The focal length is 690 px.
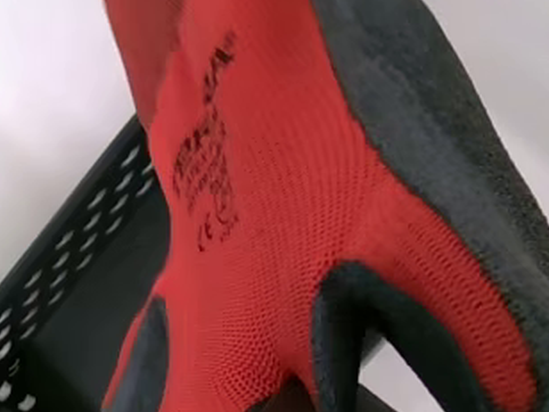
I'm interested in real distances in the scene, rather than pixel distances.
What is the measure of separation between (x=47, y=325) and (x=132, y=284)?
0.166 ft

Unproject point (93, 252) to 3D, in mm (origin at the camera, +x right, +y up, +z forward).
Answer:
(-88, -23, 333)

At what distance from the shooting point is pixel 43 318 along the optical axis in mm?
340

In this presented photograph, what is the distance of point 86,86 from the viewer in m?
0.35

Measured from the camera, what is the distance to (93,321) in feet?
1.13

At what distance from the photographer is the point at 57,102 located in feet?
1.15

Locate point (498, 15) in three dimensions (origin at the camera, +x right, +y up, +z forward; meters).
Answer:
(0.095, 0.080, 0.304)

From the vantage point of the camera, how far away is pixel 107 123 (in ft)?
1.13

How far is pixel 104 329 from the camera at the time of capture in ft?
1.12

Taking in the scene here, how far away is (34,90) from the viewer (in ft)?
1.16

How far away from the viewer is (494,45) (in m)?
0.30

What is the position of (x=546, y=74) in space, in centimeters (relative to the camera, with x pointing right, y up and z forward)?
(11.4, 5.5, 29.9)

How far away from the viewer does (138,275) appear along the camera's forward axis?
1.110 feet
